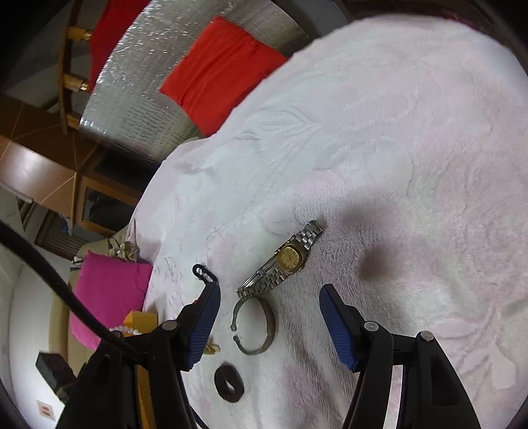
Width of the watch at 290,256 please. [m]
~0.025 m
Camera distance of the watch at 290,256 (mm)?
~175 mm
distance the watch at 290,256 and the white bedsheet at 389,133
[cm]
~14.5 cm
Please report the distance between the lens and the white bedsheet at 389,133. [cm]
~14.1 cm
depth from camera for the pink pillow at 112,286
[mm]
~511 mm
